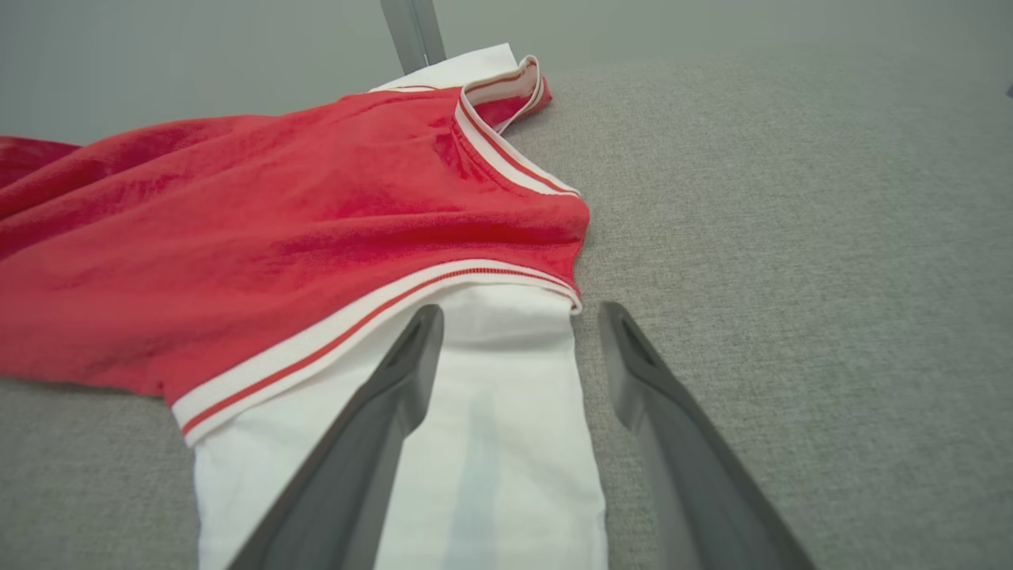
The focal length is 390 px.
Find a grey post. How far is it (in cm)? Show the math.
Pixel: (411, 28)
Edges: (392, 38), (437, 23)
Span in the image = sqrt((437 - 392)^2 + (38 - 23)^2) = 47 px
Physical span ≈ 7.2 cm
Distance from the camera = focal length * physical span / span in the image = 390 * 7.2 / 47 = 59.7 cm
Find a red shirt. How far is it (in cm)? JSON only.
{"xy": [277, 254], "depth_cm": 17.0}
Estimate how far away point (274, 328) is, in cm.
15.5
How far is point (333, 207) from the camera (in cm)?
18.1
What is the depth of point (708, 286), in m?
0.15
